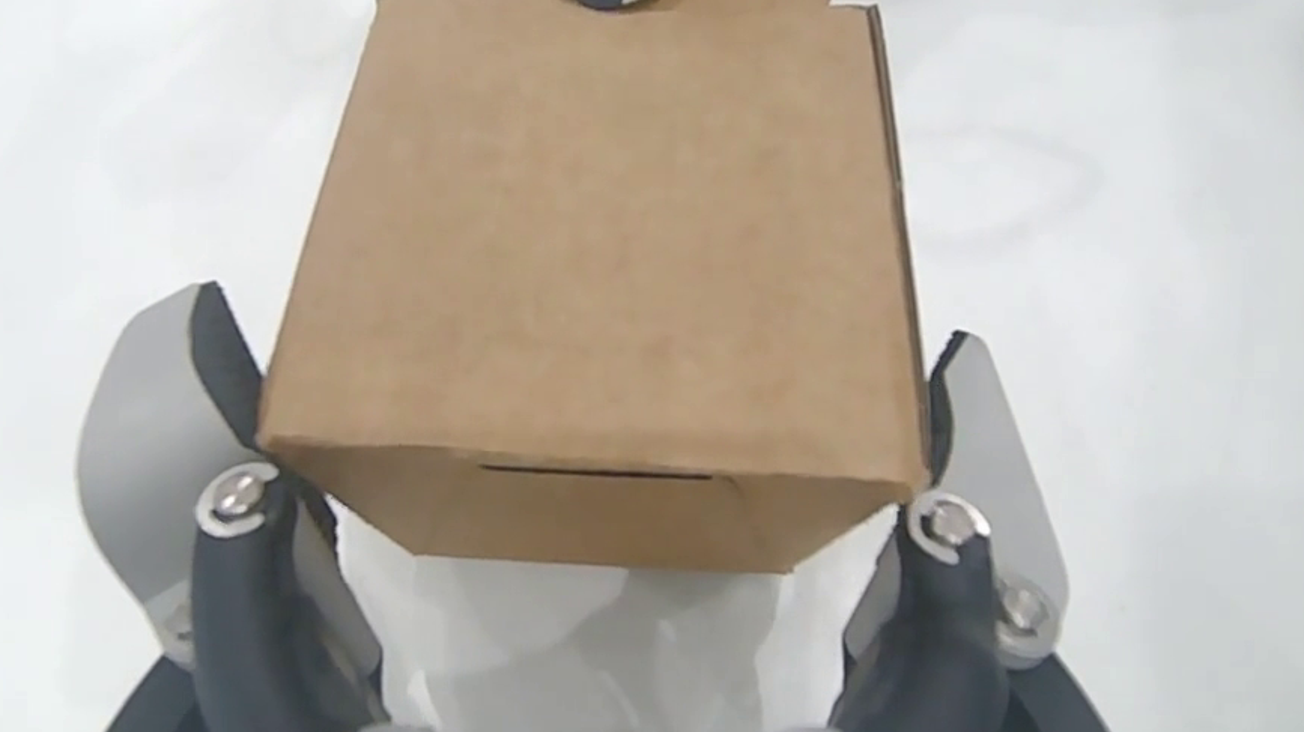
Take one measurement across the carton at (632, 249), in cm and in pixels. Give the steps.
Physical size ≈ 8.0 cm
Edge pixels: (306, 242), (909, 255)
Size in pixels = √((909 − 306)² + (255 − 242)²) = 603 px
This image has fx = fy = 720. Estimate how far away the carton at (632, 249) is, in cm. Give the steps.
Distance = focal length × physical size ÷ size in pixels = 720 × 8.0 ÷ 603 = 9.6 cm
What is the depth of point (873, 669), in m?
0.075
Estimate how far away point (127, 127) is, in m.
0.211
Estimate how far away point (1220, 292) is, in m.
0.182
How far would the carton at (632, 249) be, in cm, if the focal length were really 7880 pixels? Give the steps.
Distance = focal length × physical size ÷ size in pixels = 7880 × 8.0 ÷ 603 = 104.5 cm
